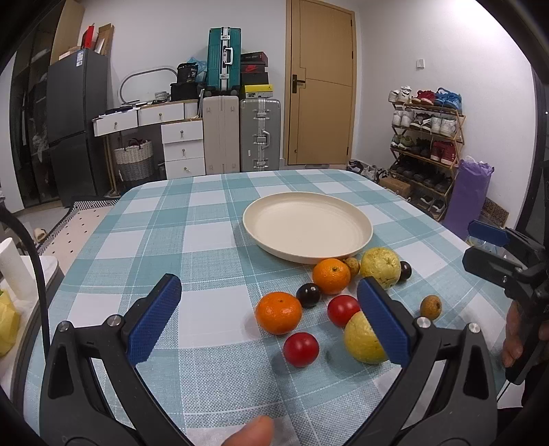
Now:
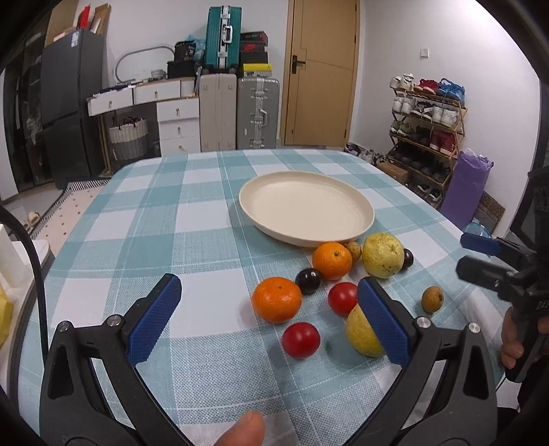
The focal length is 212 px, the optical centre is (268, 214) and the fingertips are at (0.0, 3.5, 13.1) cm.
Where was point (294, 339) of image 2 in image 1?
[294, 347]
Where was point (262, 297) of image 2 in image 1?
[264, 310]
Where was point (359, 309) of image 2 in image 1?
[358, 314]
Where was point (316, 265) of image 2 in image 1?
[315, 281]
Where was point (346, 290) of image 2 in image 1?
[344, 303]
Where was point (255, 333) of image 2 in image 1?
[258, 344]
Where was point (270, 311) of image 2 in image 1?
[272, 323]
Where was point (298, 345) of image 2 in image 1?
[298, 353]
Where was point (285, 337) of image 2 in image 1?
[286, 347]
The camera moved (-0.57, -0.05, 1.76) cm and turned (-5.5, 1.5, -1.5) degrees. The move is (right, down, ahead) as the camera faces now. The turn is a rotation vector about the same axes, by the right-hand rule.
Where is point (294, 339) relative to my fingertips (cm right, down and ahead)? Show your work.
In image 1: (294, 347)
Lens distortion: too large to triangulate
Estimated depth ~ 14.5 cm
Right of the camera ~ 2.0 cm
Down from the camera ~ 9.8 cm
Offset = (right, down, depth) - fingertips = (2.0, 9.8, 14.5) - (0.0, 3.5, 13.1) = (2.0, 6.3, 1.4) cm
If I closed now, would that point be between the fingertips? no
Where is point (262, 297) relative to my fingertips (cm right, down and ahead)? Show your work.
In image 1: (264, 310)
Lens distortion: too large to triangulate
Estimated depth ~ 18.1 cm
Right of the camera ~ -0.6 cm
Down from the camera ~ 7.5 cm
Offset = (right, down, depth) - fingertips = (-0.6, 7.5, 18.1) - (0.0, 3.5, 13.1) = (-0.6, 4.0, 5.0) cm
If I closed now, would that point be between the fingertips? no
